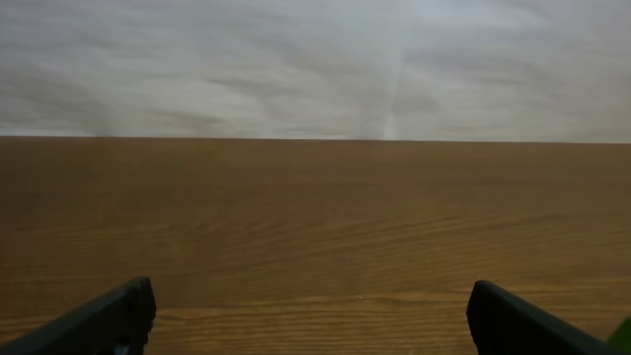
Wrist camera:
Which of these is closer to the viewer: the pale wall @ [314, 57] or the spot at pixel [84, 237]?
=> the spot at pixel [84, 237]
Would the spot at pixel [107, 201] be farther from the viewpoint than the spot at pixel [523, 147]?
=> no
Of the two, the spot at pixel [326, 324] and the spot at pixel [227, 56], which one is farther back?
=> the spot at pixel [227, 56]
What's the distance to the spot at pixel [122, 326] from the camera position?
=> about 8.2 centimetres
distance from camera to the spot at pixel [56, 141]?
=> about 55.6 centimetres
